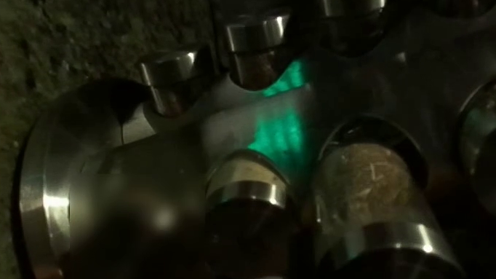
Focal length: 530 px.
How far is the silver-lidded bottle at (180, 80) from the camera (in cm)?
30.9
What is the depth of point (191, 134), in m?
0.261
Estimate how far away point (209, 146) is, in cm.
25.2
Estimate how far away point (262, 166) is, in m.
0.229
